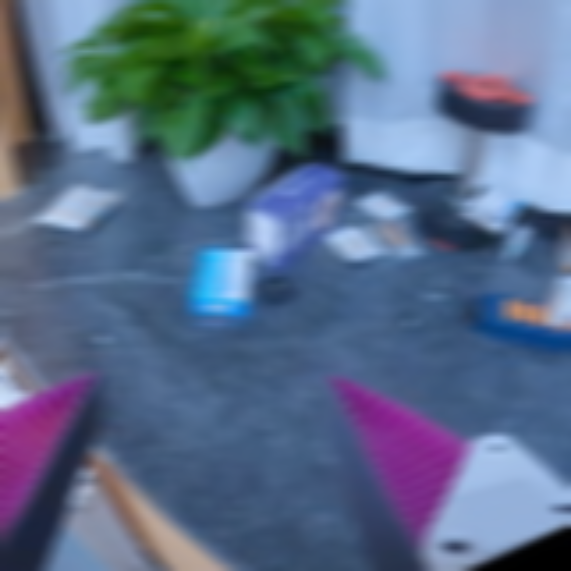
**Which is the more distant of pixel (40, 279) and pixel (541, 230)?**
pixel (541, 230)

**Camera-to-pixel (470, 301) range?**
approx. 69.3 centimetres

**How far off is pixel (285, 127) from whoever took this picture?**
approx. 68.6 centimetres

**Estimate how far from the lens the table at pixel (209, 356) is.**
approx. 59.8 centimetres

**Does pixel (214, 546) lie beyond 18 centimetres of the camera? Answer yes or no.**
yes

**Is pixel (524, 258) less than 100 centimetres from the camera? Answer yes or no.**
yes

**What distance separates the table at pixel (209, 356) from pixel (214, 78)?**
approx. 36.5 centimetres

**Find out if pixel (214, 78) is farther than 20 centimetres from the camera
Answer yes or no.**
yes

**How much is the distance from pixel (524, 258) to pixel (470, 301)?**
approx. 18.1 centimetres

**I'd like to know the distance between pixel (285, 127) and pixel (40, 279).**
approx. 44.7 centimetres

